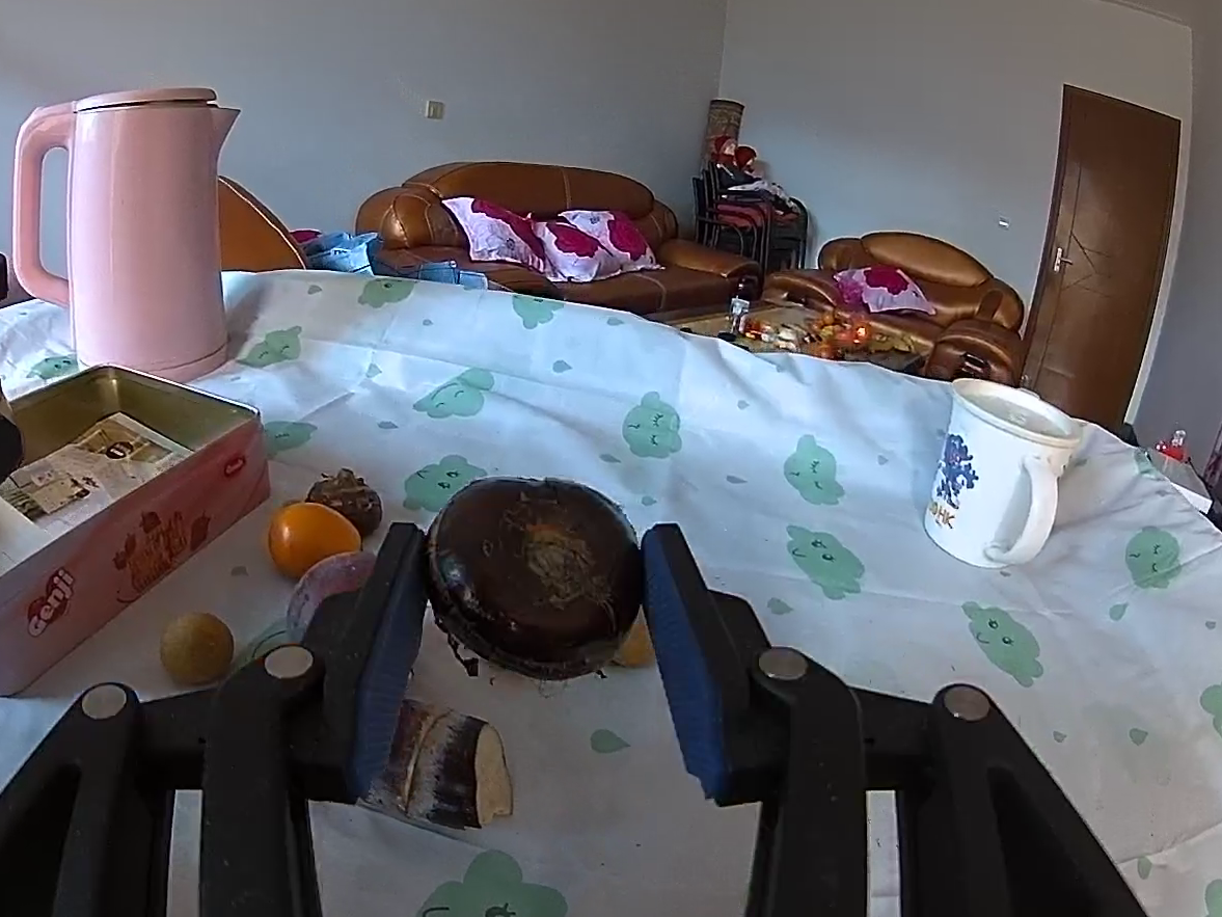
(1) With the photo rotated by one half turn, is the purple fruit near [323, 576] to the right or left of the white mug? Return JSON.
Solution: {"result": "right"}
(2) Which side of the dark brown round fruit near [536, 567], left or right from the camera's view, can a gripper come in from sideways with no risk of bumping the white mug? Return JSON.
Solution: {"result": "left"}
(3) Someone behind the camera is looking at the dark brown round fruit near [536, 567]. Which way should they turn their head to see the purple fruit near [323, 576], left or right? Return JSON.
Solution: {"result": "left"}
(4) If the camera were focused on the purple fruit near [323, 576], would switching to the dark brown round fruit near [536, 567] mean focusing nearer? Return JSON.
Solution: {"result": "yes"}
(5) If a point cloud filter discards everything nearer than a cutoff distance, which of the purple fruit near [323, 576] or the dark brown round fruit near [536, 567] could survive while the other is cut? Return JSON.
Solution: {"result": "the purple fruit"}
